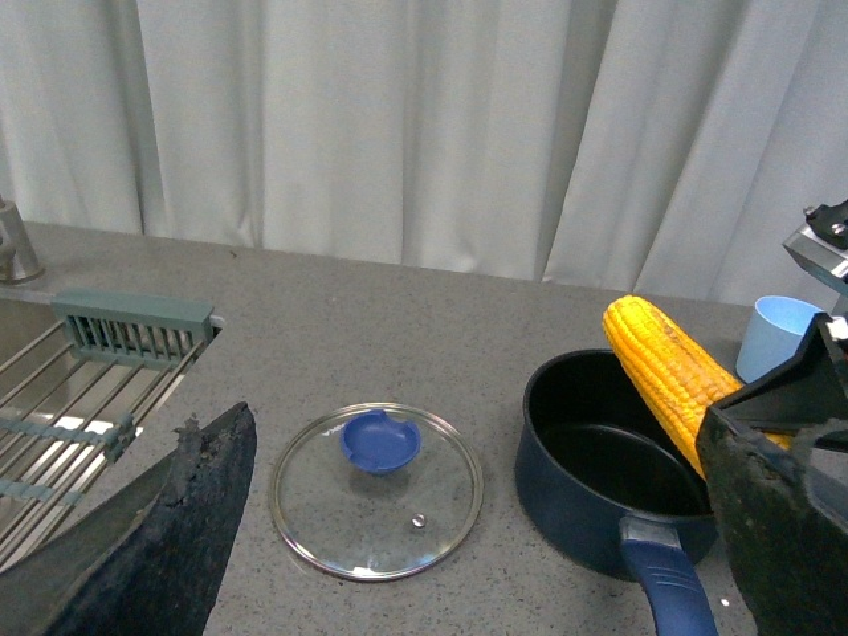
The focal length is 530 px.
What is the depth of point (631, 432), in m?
0.471
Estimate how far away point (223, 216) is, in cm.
74.1
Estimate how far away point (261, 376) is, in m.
0.529
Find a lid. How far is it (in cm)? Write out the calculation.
Position in the image: (378, 492)
Opposite edges: (269, 492), (482, 492)
Span in pixels = 482 - 269 = 213 px
Real span: about 16.5 cm
Depth = focal length * real span / span in pixels = 530 * 16.5 / 213 = 41.1 cm
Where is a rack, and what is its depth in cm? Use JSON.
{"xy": [80, 384], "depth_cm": 59.9}
